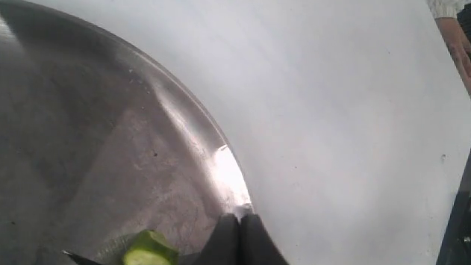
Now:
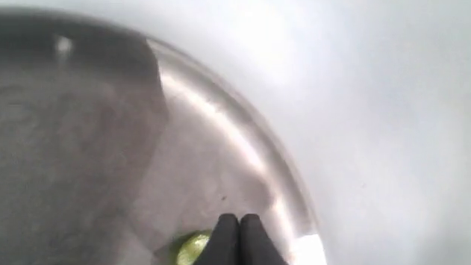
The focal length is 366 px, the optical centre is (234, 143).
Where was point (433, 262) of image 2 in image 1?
[365, 231]
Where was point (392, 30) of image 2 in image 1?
[317, 28]
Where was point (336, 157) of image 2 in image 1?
[267, 142]
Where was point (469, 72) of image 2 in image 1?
[393, 63]
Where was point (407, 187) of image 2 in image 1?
[337, 166]
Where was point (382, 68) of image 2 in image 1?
[308, 62]
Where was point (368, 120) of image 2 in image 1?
[296, 108]
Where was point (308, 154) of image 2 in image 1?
[240, 140]
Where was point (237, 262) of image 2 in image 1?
on the gripper
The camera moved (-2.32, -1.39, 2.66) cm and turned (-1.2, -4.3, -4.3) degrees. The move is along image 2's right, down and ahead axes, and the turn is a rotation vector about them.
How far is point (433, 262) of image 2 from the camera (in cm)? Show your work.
Same point in image 1: (365, 231)
Lens distortion: small
Corrected for the turn = (365, 231) rotated by (1.2, 4.3, 4.3) degrees = (389, 236)
Shift in x = 389 - 433 = -44 px
Pixels from centre = 389 - 234 = 155 px
Depth = (focal length * move right - pixels from centre * move ahead) / shift = (366 * (-2.32) - 155 * 2.66) / (-44) = (-849.12 - 412.3) / (-44) = -1261.42 / (-44) = 28.7 cm
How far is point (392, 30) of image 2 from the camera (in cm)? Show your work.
Same point in image 1: (317, 28)
Lens distortion: small
Corrected for the turn = (317, 28) rotated by (1.2, 4.3, 4.3) degrees = (356, 25)
Shift in x = 356 - 392 = -36 px
Pixels from centre = 356 - 234 = 122 px
Depth = (focal length * move right - pixels from centre * move ahead) / shift = (366 * (-2.32) - 122 * 2.66) / (-36) = (-849.12 - 324.52) / (-36) = -1173.64 / (-36) = 32.6 cm
